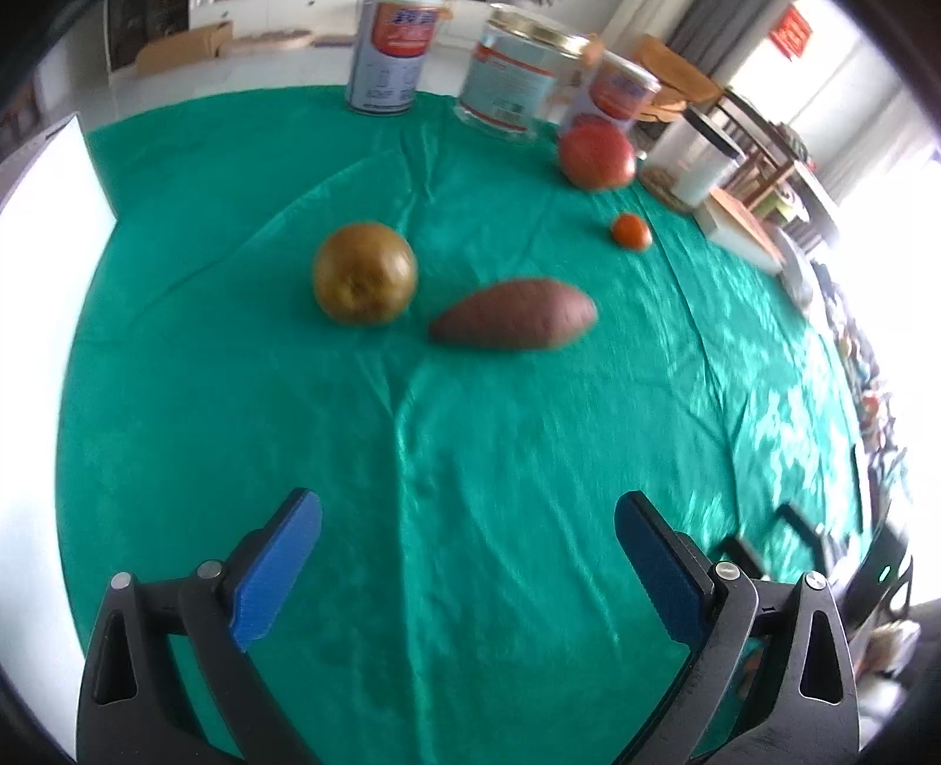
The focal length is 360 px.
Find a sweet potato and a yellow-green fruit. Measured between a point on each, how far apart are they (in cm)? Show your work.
Sweet potato: at (517, 314), depth: about 16.4 cm
Yellow-green fruit: at (364, 266), depth: about 13.8 cm
Offset in the image plane: about 6.7 cm
Depth offset = 16.4 - 13.8 = 2.6 cm
Distance = sqrt(offset in the image plane^2 + depth offset^2) = sqrt(6.7^2 + 2.6^2) = 7.2 cm
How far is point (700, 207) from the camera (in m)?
0.333
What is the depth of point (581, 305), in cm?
17.4
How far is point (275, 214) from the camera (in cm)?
17.9
